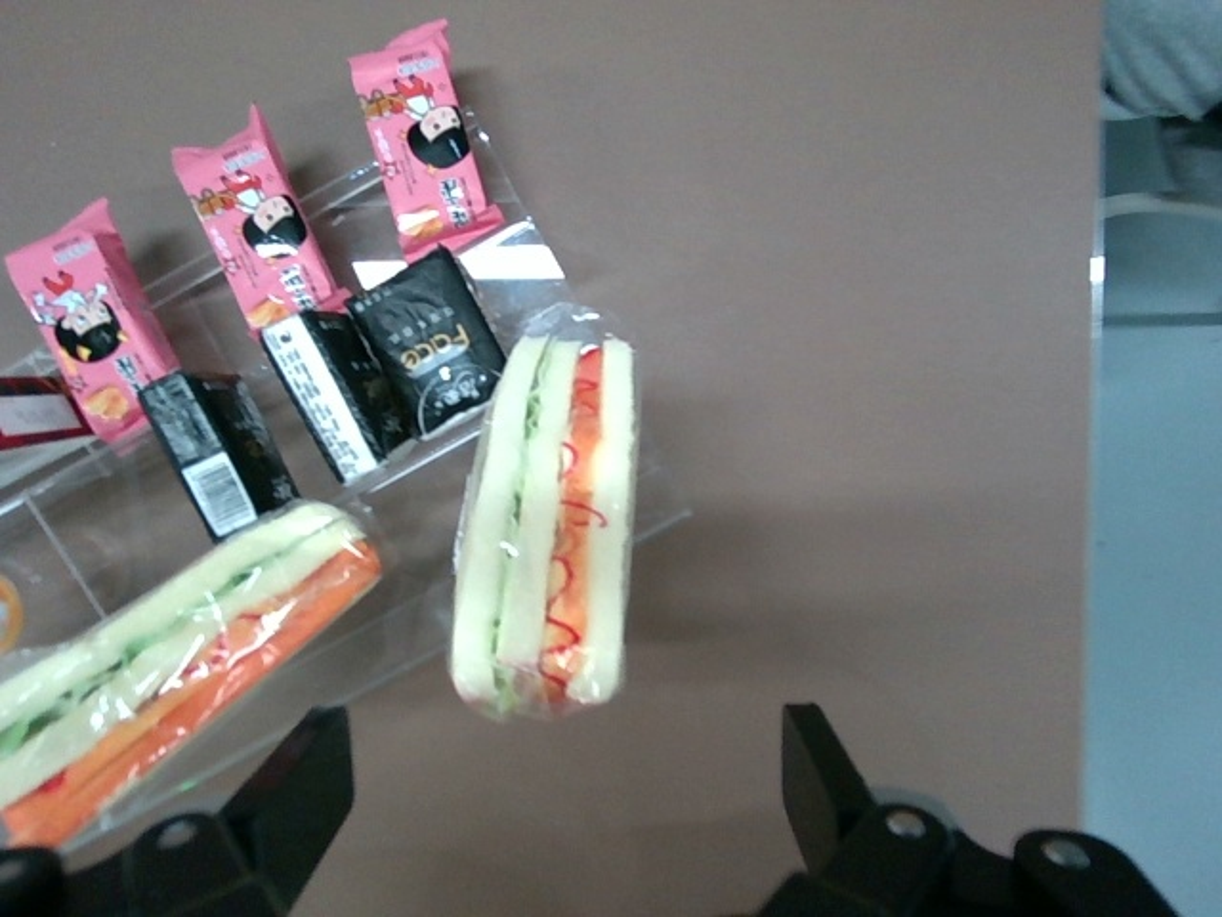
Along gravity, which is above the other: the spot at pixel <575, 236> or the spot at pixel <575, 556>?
The spot at pixel <575, 556>
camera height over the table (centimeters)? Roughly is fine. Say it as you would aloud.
Forty-six centimetres
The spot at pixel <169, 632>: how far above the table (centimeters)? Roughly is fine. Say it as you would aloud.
Twenty-one centimetres
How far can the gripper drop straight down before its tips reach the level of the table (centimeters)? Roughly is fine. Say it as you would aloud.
Thirty-one centimetres
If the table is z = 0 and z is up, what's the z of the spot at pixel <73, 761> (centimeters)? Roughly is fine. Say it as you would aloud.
Twenty-four centimetres
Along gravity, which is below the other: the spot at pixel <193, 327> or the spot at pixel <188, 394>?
The spot at pixel <193, 327>
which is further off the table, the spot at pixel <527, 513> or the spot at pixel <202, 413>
The spot at pixel <527, 513>
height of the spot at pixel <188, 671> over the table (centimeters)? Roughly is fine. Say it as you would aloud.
Twenty-one centimetres
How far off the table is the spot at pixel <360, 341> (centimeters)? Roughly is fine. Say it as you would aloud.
Twelve centimetres
